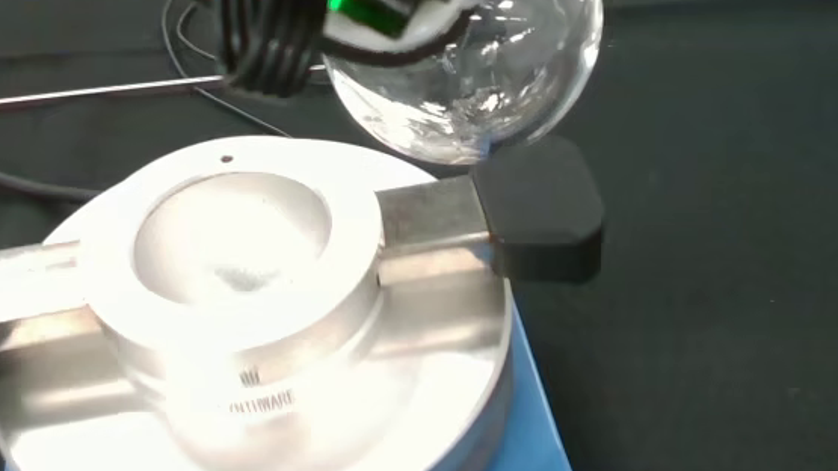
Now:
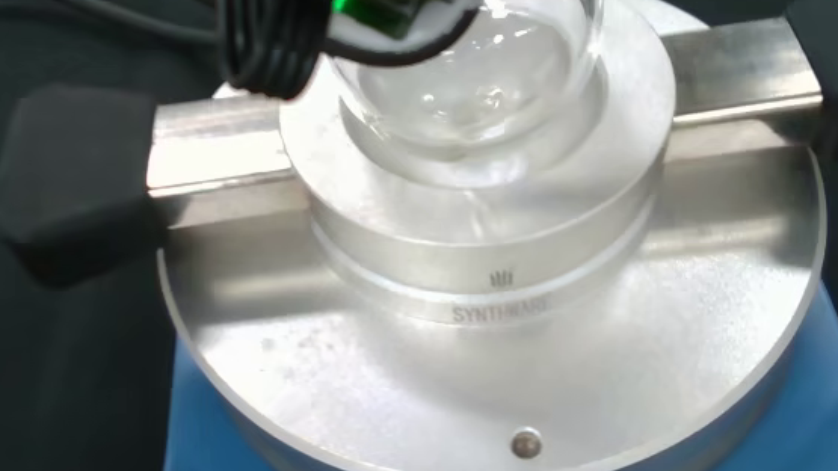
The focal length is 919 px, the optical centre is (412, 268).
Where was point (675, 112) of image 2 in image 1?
[383, 245]
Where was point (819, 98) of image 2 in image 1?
[486, 233]
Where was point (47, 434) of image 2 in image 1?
out of view
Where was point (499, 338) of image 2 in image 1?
[257, 428]
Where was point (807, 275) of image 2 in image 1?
[492, 364]
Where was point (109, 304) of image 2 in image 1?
out of view
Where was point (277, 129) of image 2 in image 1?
[75, 268]
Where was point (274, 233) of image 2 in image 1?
[79, 353]
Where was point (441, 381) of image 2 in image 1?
[208, 464]
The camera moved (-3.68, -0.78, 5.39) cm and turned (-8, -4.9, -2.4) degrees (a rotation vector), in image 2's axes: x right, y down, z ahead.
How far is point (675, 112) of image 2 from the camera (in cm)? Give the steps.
In image 1: (383, 245)
Lens distortion: small
Without the rotation = (383, 245) rotated by (8, 4.9, 2.4) degrees = (466, 116)
Disparity in x = 466 - 675 = -209 px
Pixels from centre = 466 - 412 = 54 px
Depth = (focal length · move right - pixels from centre · move ahead) / disparity = (919 · (-3.68) - 54 · 5.39) / (-209) = (-3381.92 - 291.06) / (-209) = -3672.98 / (-209) = 17.6 cm
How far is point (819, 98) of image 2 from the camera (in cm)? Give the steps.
In image 1: (486, 233)
Lens distortion: small
Without the rotation = (486, 233) rotated by (8, 4.9, 2.4) degrees = (572, 107)
Disparity in x = 572 - 819 = -247 px
Pixels from centre = 572 - 412 = 160 px
Depth = (focal length · move right - pixels from centre · move ahead) / disparity = (919 · (-3.68) - 160 · 5.39) / (-247) = (-3381.92 - 862.4) / (-247) = -4244.32 / (-247) = 17.2 cm
